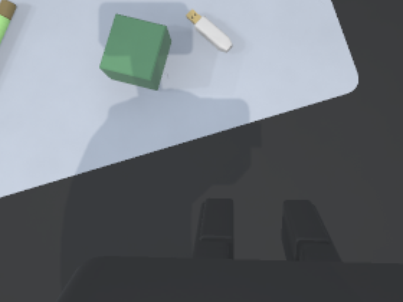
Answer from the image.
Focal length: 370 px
Distance from camera to the block located at (135,52): does it exceed 0.1 metres?
yes

Distance from camera to the plug located at (210,32): does it exceed 0.2 metres?
yes

Distance from camera to the point at (232,59): does it exceed 0.17 metres?
yes

Distance from camera to the point at (256,9): does it exceed 0.2 metres?
yes

Distance from camera to the point at (19,71): does it exceed 0.8 metres?
no

Distance from camera to the point at (9,63): does it exceed 0.7 metres?
no

What's the range from the camera to the point at (69,6)? Give it in m.
0.333

Give me the range from the camera to the point at (117,39). Give it in m.
0.292

